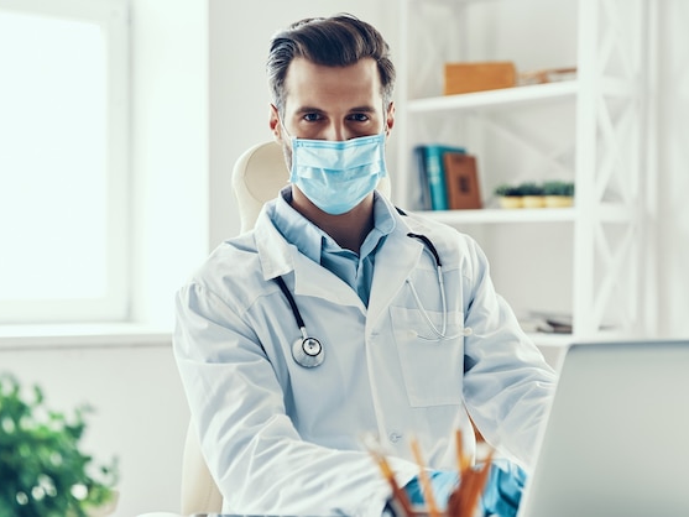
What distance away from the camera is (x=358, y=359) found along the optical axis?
64.4 inches

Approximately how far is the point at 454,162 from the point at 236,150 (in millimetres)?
716

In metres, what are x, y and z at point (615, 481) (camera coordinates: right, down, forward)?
(0.20, 0.17, 0.79)

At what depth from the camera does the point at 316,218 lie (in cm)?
176

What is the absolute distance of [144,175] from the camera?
10.5 ft

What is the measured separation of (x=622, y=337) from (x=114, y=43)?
175 cm

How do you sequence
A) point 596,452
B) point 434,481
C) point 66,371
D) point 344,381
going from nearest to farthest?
point 596,452, point 434,481, point 344,381, point 66,371

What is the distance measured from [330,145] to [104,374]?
4.37 ft

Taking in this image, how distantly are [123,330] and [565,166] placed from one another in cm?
141

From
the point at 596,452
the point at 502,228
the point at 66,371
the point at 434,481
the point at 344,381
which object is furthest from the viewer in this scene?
the point at 502,228

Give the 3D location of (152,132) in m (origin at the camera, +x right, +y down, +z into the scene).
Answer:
(-0.58, -0.38, 3.16)

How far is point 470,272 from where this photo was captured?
70.6 inches

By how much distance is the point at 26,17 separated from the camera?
122 inches

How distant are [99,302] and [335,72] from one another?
1.74 m

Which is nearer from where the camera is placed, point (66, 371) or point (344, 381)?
point (344, 381)

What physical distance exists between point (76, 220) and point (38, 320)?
1.06 feet

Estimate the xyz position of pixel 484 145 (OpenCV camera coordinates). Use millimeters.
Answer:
(465, -377, 3498)

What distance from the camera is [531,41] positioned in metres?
3.33

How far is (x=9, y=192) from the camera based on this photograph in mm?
3094

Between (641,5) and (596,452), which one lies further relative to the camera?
(641,5)

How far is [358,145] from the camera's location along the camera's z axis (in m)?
1.74

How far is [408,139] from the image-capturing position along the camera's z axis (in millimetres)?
3382
